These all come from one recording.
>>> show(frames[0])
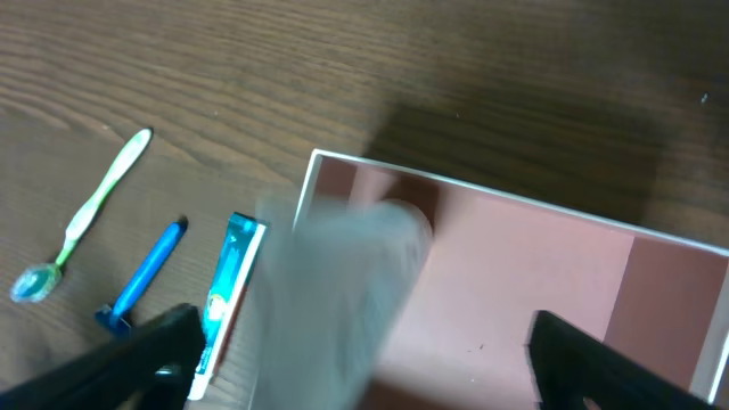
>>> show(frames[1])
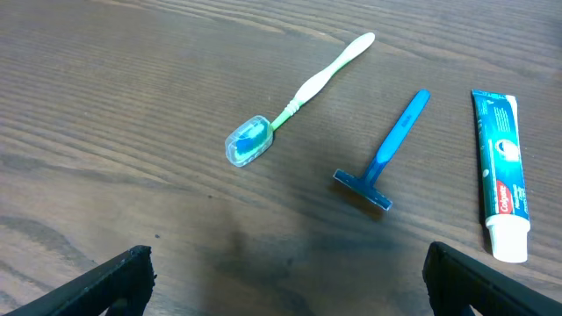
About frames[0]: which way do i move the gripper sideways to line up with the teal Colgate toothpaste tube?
left
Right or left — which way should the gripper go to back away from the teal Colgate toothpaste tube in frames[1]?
left
